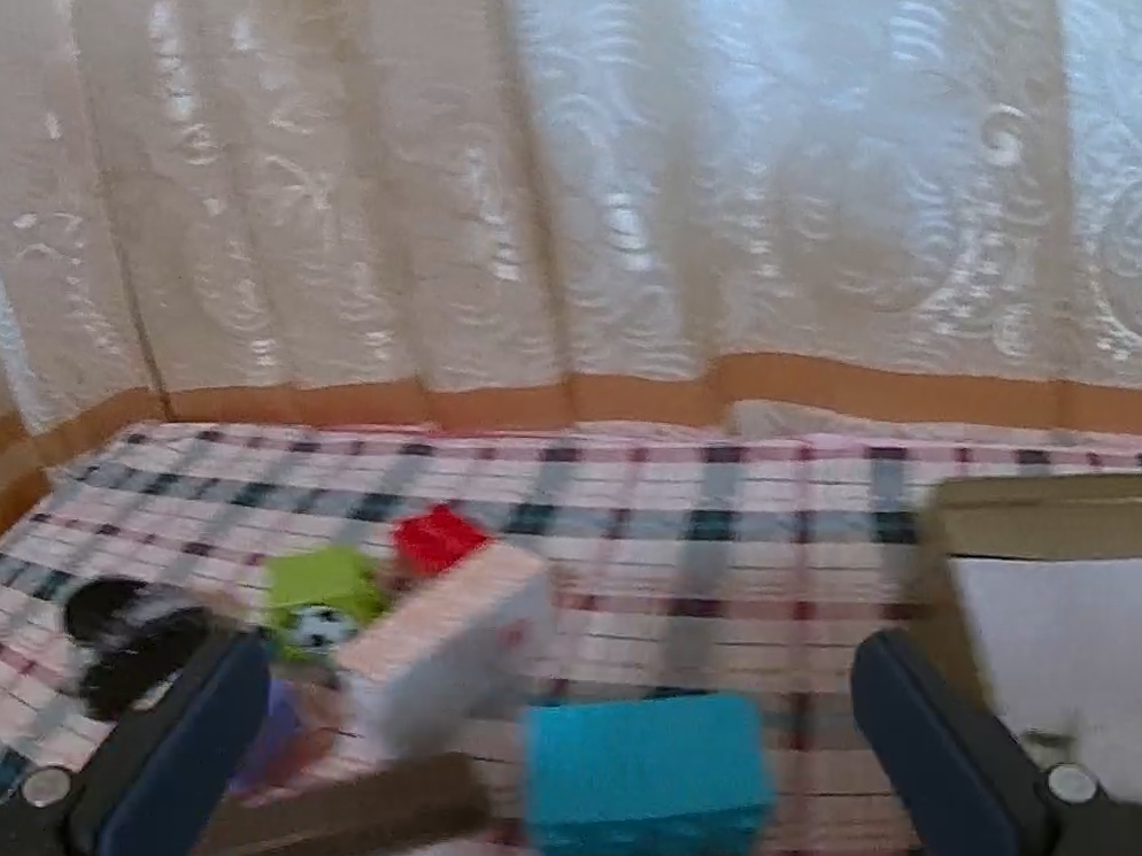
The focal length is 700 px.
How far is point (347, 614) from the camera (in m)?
0.253
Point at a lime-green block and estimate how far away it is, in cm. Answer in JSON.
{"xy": [323, 584], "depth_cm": 25.5}
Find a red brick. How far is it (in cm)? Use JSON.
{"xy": [444, 538], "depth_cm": 29.3}
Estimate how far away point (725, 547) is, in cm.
29.5
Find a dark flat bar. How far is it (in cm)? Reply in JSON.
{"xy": [347, 820], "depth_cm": 16.9}
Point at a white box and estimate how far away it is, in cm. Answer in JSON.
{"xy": [453, 653], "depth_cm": 21.3}
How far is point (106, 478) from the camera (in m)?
0.418
